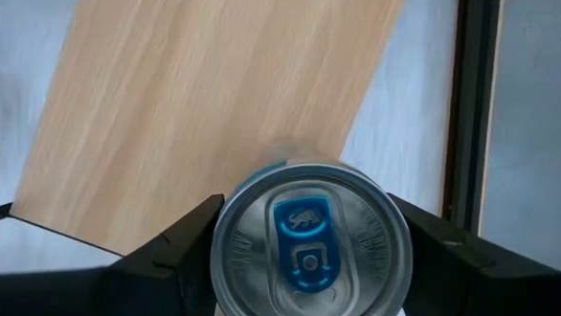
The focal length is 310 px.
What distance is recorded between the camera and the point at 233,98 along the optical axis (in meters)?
0.206

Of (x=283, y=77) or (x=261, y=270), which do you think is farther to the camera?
(x=283, y=77)

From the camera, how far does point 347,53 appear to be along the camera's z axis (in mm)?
209

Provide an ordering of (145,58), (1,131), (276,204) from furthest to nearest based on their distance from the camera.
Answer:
(1,131) > (145,58) > (276,204)

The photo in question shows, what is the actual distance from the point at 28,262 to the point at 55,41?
0.604 feet

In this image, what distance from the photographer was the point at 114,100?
0.201 m

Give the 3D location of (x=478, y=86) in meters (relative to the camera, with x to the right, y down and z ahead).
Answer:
(0.161, -0.058, 0.258)

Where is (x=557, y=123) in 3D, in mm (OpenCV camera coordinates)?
(239, -30, 273)

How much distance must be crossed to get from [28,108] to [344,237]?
0.913 feet

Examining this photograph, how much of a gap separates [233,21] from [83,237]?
17.7cm

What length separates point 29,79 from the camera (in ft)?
0.786

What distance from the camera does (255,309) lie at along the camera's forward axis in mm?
78

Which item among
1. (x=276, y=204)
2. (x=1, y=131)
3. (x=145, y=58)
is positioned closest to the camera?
(x=276, y=204)

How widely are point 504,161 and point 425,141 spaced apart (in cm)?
7.3

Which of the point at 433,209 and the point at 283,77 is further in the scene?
the point at 433,209

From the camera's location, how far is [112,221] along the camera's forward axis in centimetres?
20.7

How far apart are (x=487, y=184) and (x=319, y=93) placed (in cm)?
17.8

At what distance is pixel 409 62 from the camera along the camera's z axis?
10.25 inches

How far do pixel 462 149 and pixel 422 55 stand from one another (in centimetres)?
8.5

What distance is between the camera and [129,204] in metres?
0.207

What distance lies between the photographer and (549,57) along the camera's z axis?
10.54 inches

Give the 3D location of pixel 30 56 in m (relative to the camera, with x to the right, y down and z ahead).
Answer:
(-0.197, -0.080, 0.238)

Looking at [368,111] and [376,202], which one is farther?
[368,111]
